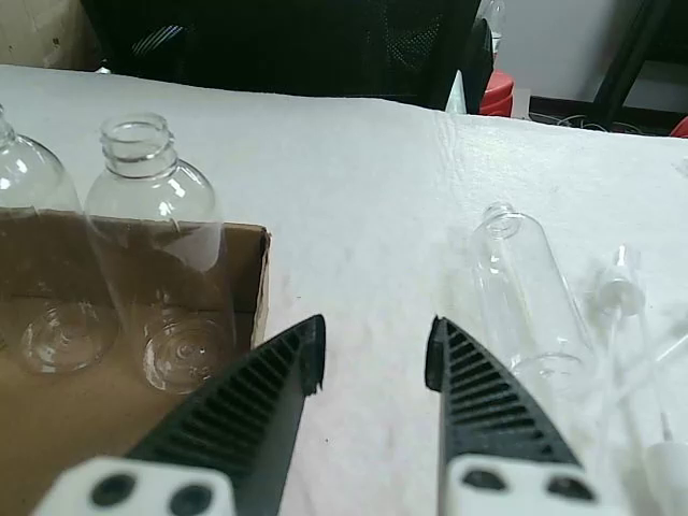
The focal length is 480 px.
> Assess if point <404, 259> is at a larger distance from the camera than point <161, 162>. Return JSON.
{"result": true}
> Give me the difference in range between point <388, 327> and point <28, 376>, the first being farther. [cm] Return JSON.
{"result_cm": 4.3}
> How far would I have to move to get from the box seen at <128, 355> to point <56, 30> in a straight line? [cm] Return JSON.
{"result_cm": 121.2}
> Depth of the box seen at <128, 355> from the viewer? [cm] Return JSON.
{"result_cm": 21.1}
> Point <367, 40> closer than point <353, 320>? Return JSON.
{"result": false}
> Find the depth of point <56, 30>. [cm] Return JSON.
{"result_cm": 111.0}
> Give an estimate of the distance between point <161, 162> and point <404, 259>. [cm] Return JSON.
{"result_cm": 16.2}
